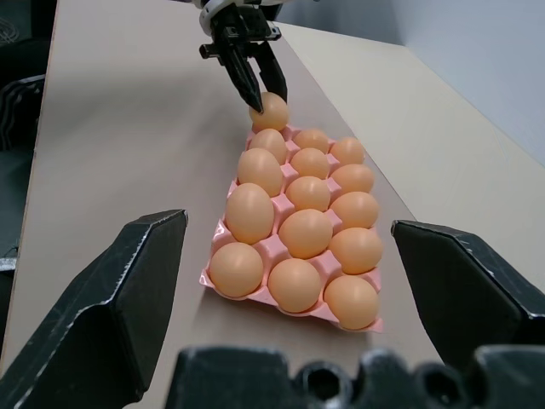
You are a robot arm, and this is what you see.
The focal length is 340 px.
Operator: How far is the surface at [530, 153] from where the picture was taken, in cm?
Robot: 63.5
Operator: Looking at this photo, what's the depth of the surface at [352, 187], in cm?
Robot: 33.6
Operator: What's the depth to the surface at [121, 121], in cm?
Robot: 36.2
Operator: Measured from the camera, is the surface at [324, 120] farther than the surface at [275, 301]? Write 1 for yes and 0 for no.
Robot: 1
Operator: distance from camera to the surface at [60, 238], in cm?
Robot: 25.0
Operator: Estimate the distance from the camera to the surface at [245, 215]. Report lengths in cm.
Robot: 26.1
